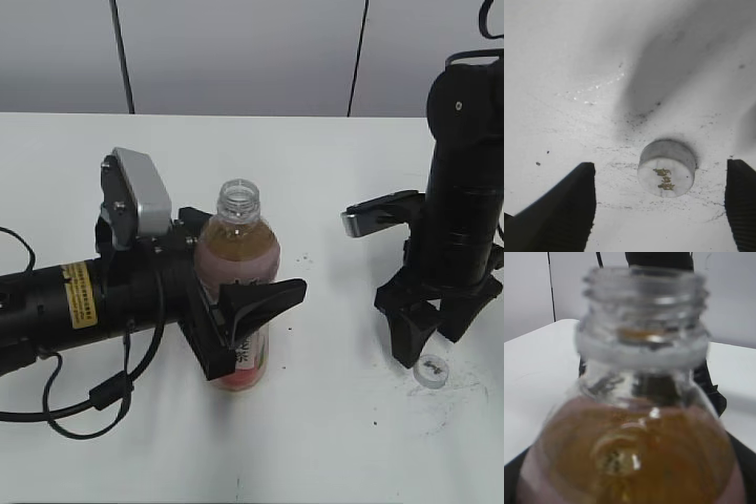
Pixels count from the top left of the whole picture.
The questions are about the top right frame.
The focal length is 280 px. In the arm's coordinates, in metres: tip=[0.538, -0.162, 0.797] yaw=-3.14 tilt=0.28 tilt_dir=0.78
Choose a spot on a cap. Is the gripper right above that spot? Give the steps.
Cap: at (667, 167)
Going straight down, the gripper lands at: (665, 163)
Offset right in the picture ≈ 0.001 m
Offset up in the picture ≈ -0.003 m
Picture right, in the arm's axes = (cos(yaw), sin(yaw)) = (cos(-3.14), sin(-3.14)) = (-1.000, -0.002)
Picture up, in the arm's axes = (-sin(yaw), cos(yaw)) = (0.002, -1.000)
Move = offset right × picture right + offset up × picture up = 0.001 × (-1.000, -0.002) + (-0.003) × (0.002, -1.000) = (-0.001, 0.003) m
Goal = tip + move = (0.538, -0.162) + (-0.001, 0.003) = (0.537, -0.159) m
Distance to move = √((-0.001)² + 0.003²) = 0.003 m
Lined up (within 0.02 m)? 0.003 < 0.02, so yes
